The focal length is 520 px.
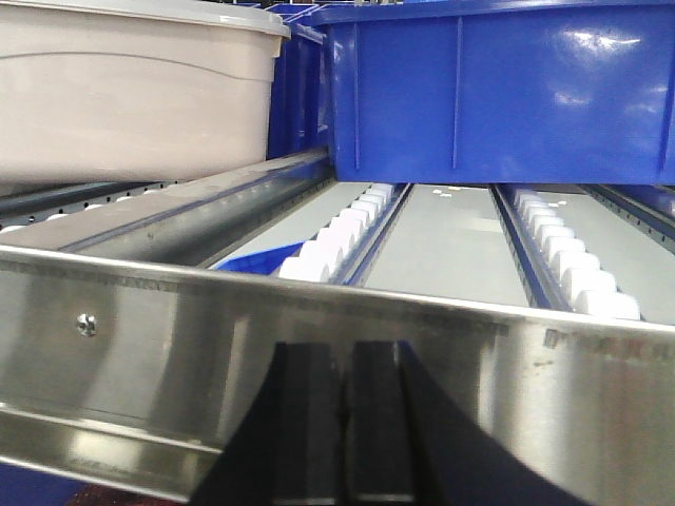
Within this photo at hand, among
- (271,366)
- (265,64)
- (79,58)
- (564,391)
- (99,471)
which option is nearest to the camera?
(271,366)

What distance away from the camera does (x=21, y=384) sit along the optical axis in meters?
0.192

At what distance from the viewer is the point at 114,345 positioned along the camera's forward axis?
177 mm

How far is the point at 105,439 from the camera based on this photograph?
0.181 metres

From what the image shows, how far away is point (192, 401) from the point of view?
171 mm

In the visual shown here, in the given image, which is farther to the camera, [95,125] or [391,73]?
[391,73]

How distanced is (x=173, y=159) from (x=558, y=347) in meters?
0.401

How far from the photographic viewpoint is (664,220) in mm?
525

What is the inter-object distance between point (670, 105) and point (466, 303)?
46.0 cm

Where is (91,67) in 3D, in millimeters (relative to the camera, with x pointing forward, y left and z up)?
(426, 198, 136)

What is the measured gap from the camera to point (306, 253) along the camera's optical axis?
0.305m

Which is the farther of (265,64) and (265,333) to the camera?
(265,64)

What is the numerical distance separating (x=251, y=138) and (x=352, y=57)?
0.139m

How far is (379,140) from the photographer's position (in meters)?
0.557

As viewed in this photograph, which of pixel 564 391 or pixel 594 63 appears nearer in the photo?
pixel 564 391

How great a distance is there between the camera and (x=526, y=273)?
33.2 centimetres

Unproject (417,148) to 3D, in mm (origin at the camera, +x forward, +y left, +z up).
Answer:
(550, -85, 92)

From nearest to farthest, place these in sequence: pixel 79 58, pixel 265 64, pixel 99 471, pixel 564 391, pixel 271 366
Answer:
pixel 271 366 → pixel 564 391 → pixel 99 471 → pixel 79 58 → pixel 265 64

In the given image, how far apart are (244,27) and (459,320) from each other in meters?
0.382

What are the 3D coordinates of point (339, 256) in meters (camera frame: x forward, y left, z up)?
(0.322, -0.002, -0.013)

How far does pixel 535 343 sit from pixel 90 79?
1.356 ft

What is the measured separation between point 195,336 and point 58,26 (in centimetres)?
34.9

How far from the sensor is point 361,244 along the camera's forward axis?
0.373 meters
